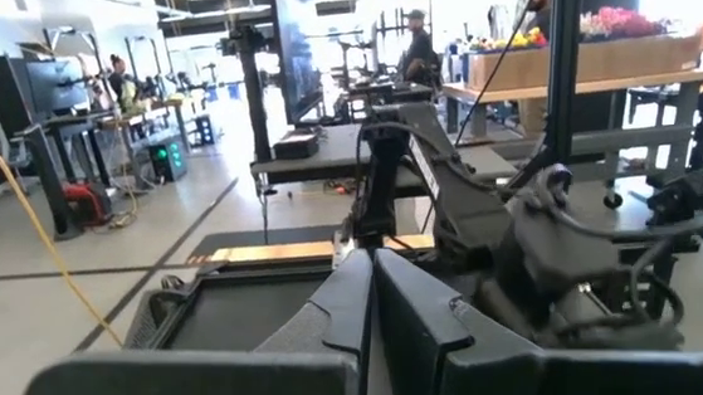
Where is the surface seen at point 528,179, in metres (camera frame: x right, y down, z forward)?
(0.348, -0.035, 0.815)

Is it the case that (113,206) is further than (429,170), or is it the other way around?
(113,206)

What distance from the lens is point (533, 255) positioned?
0.950 feet

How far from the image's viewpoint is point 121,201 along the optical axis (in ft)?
14.081

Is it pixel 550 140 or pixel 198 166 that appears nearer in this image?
pixel 550 140

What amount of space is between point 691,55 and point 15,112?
15.146 ft

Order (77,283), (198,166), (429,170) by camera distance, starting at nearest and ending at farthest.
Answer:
(429,170) < (77,283) < (198,166)

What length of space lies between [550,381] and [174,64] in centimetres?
536.8

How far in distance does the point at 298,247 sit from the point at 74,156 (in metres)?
4.178

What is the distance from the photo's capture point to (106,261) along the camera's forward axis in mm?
2972

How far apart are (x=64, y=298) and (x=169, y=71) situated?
3103 mm

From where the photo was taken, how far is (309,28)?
1.423 m

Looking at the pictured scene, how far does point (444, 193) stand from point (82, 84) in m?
4.530

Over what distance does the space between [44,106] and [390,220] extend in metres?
3.964

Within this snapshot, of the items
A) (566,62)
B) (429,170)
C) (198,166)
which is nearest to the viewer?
(429,170)

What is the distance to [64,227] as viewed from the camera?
11.616 feet

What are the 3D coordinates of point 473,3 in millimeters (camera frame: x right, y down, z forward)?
(1147, -1837, 3908)

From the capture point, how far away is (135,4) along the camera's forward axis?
461.6cm

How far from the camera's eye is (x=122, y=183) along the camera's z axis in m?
4.443

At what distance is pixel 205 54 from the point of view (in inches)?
188.83

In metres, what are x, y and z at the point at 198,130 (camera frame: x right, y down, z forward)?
(-2.015, -0.878, 5.258)

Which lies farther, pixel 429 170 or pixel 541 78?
pixel 541 78

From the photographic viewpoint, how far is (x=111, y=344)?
202.7cm
